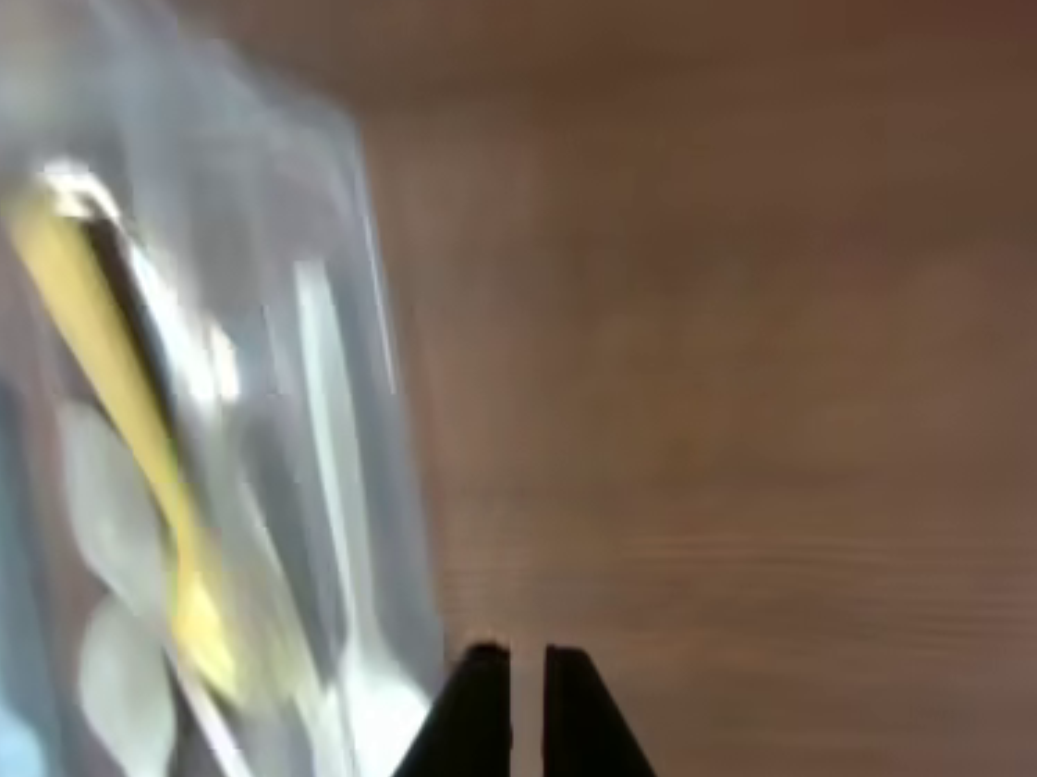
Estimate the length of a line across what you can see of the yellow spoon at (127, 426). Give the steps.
True size ~ 16.4 cm
Edges: (30, 187), (241, 703)
Apparent size = sqrt((241 - 30)**2 + (703 - 187)**2) = 557 px
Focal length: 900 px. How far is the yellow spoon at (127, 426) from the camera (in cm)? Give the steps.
Distance from the camera = focal length * true size / apparent size = 900 * 16.4 / 557 = 26.5 cm
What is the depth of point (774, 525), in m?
0.221
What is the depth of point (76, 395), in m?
0.267
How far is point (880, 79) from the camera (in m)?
0.205
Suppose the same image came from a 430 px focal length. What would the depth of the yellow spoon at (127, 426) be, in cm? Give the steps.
Distance from the camera = focal length * true size / apparent size = 430 * 16.4 / 557 = 12.7 cm
